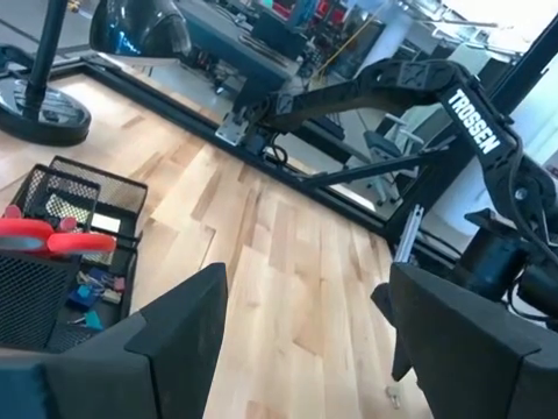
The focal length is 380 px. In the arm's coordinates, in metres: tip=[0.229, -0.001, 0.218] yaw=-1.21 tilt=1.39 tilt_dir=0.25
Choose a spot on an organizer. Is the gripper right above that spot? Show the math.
Organizer: pixel (22, 318)
Spot straight below the gripper: below the picture
Error right in the picture ≈ -0.101 m
Error up in the picture ≈ 0.102 m
Picture right, in the arm's axes = (cos(yaw), sin(yaw)) = (cos(-1.21), sin(-1.21)) = (0.353, -0.936)
Picture up, in the arm's axes = (-sin(yaw), cos(yaw)) = (0.936, 0.353)
Move = error right × picture right + error up × picture up = -0.101 × (0.353, -0.936) + 0.102 × (0.936, 0.353) = (0.060, 0.131) m
Goal = tip + move = (0.229, -0.001) + (0.060, 0.131) = (0.289, 0.130) m
Distance to move = √(0.060² + 0.131²) = 0.144 m
Lined up (within 0.02 m)? 0.144 ≥ 0.02, so no
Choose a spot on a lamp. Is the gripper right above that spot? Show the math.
Lamp: pixel (138, 27)
Spot straight below the gripper: below the picture
Error right in the picture ≈ -0.161 m
Error up in the picture ≈ 0.400 m
Picture right, in the arm's axes = (cos(yaw), sin(yaw)) = (cos(-1.21), sin(-1.21)) = (0.353, -0.936)
Picture up, in the arm's axes = (-sin(yaw), cos(yaw)) = (0.936, 0.353)
Move = error right × picture right + error up × picture up = -0.161 × (0.353, -0.936) + 0.400 × (0.936, 0.353) = (0.318, 0.292) m
Goal = tip + move = (0.229, -0.001) + (0.318, 0.292) = (0.547, 0.291) m
Distance to move = √(0.318² + 0.292²) = 0.432 m
Lined up (within 0.02 m)? 0.432 ≥ 0.02, so no
